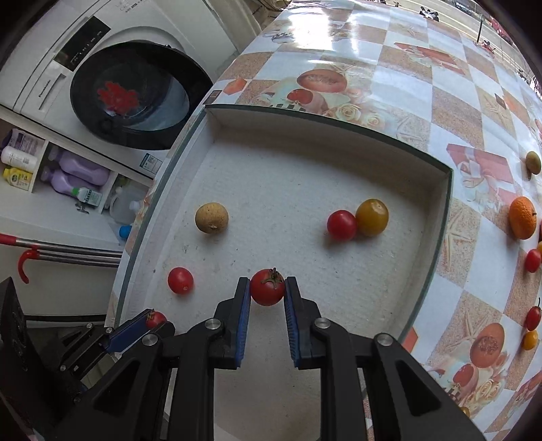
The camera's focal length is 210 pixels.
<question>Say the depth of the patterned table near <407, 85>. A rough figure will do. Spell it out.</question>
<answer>thirteen centimetres</answer>
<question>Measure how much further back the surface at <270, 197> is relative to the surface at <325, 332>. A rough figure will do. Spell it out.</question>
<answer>nine centimetres</answer>
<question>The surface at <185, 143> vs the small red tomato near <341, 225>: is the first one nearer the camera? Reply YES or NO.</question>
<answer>NO</answer>
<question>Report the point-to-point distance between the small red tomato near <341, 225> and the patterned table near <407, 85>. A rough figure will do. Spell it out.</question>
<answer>seventeen centimetres</answer>
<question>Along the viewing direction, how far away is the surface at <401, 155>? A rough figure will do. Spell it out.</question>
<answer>eleven centimetres</answer>
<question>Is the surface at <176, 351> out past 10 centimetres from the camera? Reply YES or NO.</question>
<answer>NO</answer>
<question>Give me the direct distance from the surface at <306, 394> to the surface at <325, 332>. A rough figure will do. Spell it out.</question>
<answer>ten centimetres</answer>
